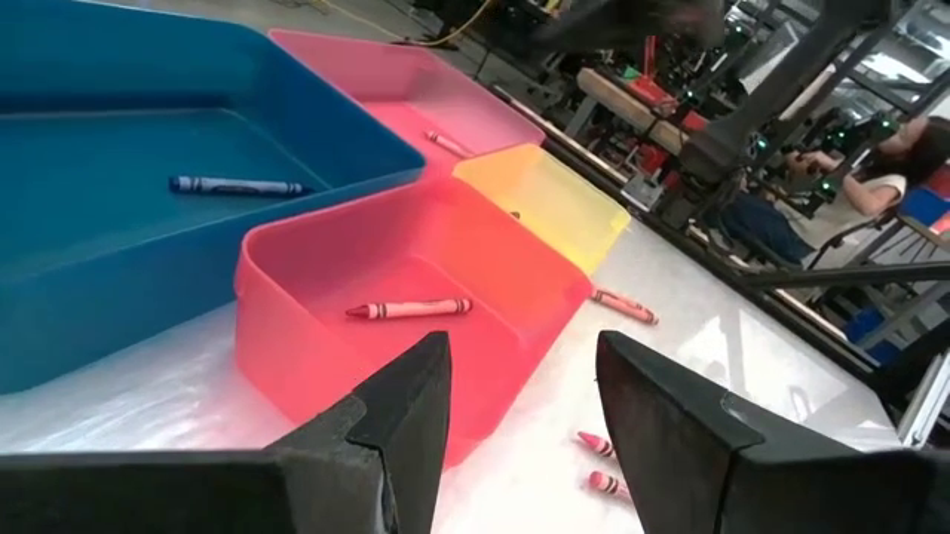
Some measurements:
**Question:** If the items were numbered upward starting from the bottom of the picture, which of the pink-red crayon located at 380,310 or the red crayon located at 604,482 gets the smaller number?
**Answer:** The red crayon.

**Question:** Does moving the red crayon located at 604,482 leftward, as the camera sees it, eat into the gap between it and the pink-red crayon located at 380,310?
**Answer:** Yes.

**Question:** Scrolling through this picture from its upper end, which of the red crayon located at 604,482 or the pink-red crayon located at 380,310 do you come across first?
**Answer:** The pink-red crayon.

